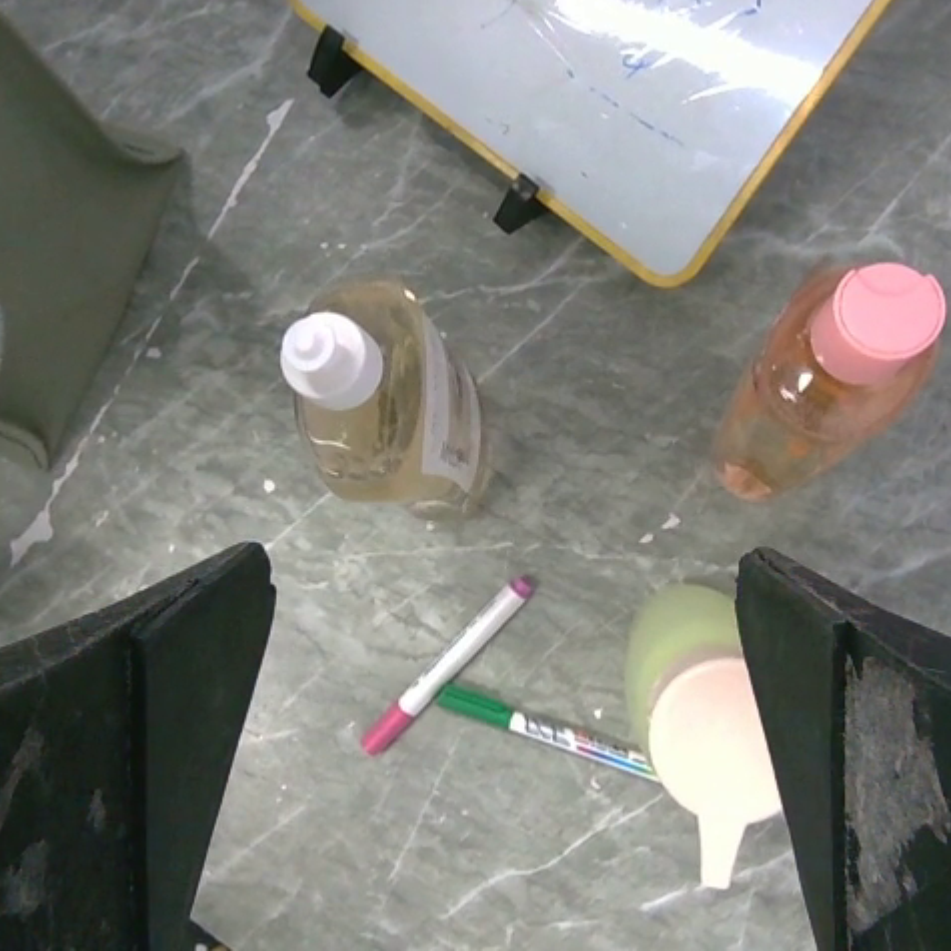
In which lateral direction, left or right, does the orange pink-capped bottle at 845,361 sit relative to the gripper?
Right.

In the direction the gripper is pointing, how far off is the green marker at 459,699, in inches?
Approx. 3.3 inches.

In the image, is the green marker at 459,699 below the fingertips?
Yes.

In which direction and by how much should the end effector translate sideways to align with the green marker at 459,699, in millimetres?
Left by 36 millimetres.

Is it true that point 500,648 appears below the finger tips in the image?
Yes.

